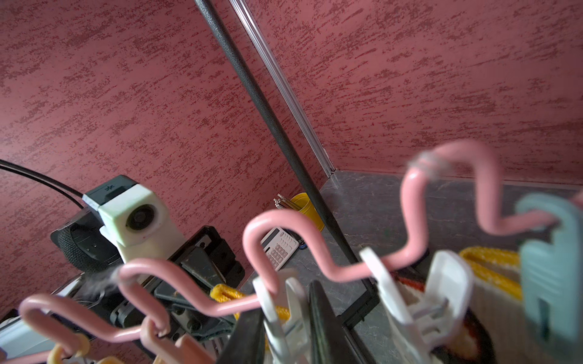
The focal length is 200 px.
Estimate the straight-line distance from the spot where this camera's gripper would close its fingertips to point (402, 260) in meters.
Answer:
0.051

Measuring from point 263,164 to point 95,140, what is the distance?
49.3 cm

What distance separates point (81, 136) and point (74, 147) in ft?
0.096

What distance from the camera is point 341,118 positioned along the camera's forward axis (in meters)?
0.742

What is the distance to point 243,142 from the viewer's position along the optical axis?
2.494ft

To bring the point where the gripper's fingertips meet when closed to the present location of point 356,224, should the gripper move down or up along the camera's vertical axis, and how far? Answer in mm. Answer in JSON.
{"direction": "down", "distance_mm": 85}

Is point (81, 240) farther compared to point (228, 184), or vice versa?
point (228, 184)

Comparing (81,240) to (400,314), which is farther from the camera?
(81,240)

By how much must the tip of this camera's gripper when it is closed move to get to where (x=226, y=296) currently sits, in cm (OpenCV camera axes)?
(-4.5, 2.9, 5.2)

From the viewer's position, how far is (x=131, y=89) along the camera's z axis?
1.868 feet

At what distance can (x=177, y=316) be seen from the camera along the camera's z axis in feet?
0.552

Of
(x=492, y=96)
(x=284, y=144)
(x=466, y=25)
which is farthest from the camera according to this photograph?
(x=492, y=96)

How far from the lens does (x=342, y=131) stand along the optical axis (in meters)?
0.778

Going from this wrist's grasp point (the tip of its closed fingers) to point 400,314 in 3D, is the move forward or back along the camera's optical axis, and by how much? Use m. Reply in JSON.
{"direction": "back", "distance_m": 0.019}

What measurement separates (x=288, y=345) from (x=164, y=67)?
0.742 m

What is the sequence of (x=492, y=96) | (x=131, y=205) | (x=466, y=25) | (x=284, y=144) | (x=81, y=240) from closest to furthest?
1. (x=131, y=205)
2. (x=81, y=240)
3. (x=284, y=144)
4. (x=466, y=25)
5. (x=492, y=96)

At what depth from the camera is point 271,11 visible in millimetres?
643

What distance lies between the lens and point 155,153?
2.006 ft

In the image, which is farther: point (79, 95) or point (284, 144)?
point (79, 95)

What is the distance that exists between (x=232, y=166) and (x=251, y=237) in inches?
27.34

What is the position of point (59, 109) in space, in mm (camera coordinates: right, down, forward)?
(-557, -156, 496)

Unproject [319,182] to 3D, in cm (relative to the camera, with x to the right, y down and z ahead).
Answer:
(15.1, 1.9, 97.5)

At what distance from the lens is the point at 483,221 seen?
7.9 centimetres

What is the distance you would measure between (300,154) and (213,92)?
41.4 cm

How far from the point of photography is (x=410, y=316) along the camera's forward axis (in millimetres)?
77

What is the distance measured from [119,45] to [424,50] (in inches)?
29.98

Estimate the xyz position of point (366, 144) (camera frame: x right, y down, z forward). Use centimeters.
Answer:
(28.4, -11.5, 74.2)
